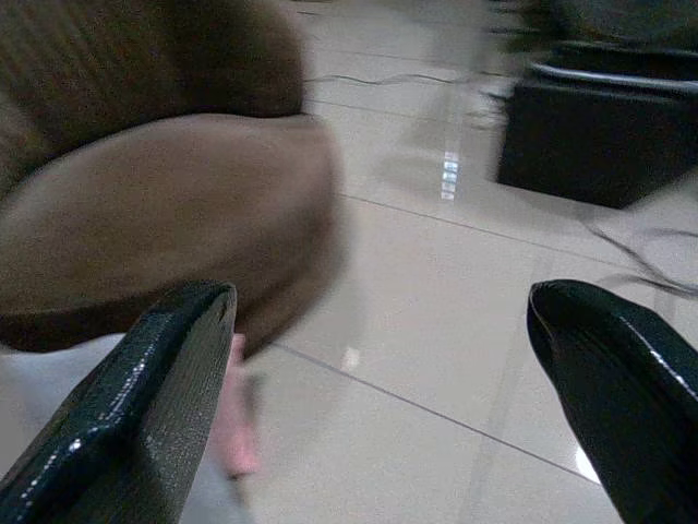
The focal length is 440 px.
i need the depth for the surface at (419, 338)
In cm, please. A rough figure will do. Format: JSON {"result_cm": 94}
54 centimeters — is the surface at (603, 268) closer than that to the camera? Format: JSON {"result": false}
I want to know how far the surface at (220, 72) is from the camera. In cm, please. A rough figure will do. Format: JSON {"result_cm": 95}
